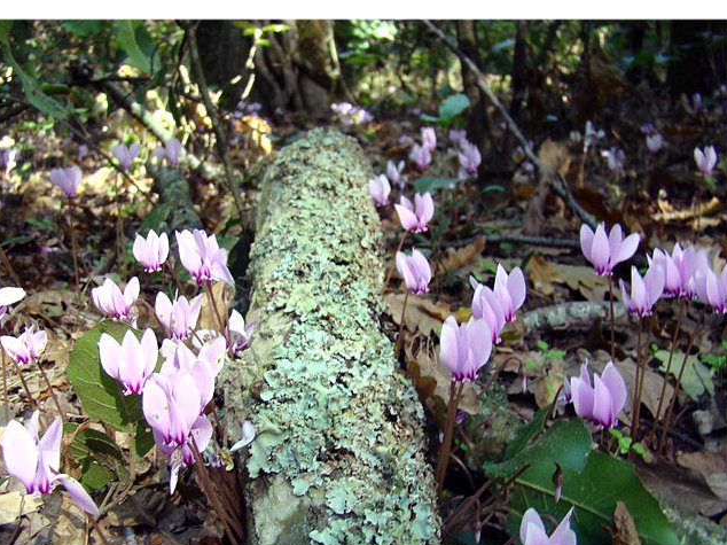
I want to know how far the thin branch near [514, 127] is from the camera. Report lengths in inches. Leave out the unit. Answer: 25.4
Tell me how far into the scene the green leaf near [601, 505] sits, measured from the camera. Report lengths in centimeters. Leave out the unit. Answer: 28.2
